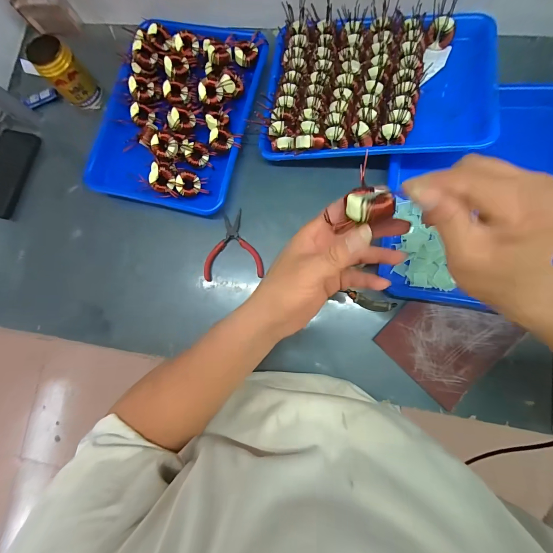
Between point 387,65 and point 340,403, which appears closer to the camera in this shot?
point 340,403

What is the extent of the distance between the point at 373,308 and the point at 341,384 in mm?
117

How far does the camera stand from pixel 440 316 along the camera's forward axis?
404 mm

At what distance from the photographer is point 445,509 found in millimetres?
243

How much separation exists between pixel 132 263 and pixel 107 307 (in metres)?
0.089

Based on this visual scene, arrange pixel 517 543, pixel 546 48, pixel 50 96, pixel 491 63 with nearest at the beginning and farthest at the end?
pixel 517 543 < pixel 491 63 < pixel 546 48 < pixel 50 96

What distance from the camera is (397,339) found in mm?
410

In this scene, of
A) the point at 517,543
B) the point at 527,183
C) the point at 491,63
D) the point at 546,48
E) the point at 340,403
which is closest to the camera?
the point at 527,183

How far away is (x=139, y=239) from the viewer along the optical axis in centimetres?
48.5

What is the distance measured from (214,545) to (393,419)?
0.237 metres

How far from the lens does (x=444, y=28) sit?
418mm

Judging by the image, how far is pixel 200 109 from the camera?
0.472m

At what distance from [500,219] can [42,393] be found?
1806 mm

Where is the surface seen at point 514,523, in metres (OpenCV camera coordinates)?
(0.194, 0.201, 0.228)

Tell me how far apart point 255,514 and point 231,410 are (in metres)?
0.156

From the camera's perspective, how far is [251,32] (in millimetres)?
472

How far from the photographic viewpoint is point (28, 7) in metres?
0.534

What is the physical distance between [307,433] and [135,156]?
51.9 cm

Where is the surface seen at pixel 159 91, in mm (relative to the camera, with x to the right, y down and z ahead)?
(-207, -325, 494)

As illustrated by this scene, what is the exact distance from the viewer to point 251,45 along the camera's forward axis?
0.473 meters

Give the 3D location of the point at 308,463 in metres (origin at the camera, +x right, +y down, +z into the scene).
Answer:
(0.032, 0.192, 0.286)

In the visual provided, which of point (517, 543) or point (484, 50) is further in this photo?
point (484, 50)

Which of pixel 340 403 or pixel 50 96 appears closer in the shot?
pixel 340 403
